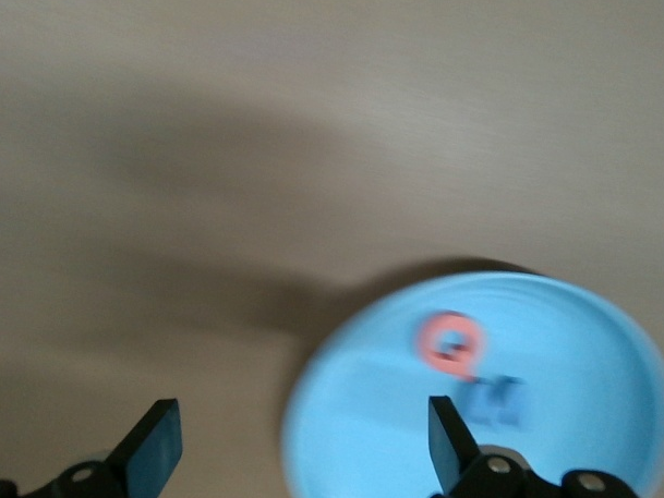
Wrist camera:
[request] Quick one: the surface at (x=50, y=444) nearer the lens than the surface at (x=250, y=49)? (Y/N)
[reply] N
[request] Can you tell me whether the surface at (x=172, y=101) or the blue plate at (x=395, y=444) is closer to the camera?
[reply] the surface at (x=172, y=101)
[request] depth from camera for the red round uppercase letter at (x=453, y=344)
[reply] 21.8 centimeters
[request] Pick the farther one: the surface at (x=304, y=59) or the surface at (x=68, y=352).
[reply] the surface at (x=68, y=352)
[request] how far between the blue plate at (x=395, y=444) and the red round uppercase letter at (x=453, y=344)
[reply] 6.8 centimeters
